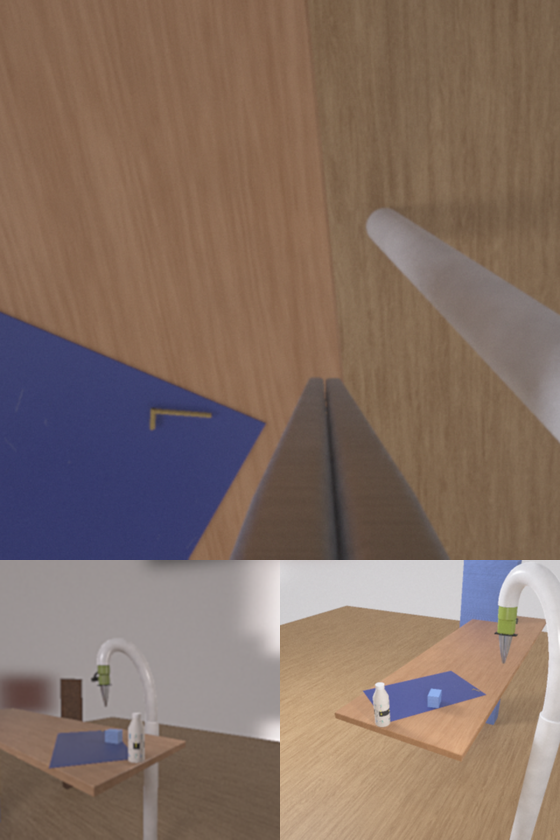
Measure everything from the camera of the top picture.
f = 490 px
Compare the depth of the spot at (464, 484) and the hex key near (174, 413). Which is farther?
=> the spot at (464, 484)
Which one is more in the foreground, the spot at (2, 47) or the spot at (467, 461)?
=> the spot at (2, 47)
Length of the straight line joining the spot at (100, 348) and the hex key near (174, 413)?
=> about 5.7 cm
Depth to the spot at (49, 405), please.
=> about 29.3 cm
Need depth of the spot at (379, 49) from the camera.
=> about 108.4 cm
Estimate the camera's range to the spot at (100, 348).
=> about 28.4 cm
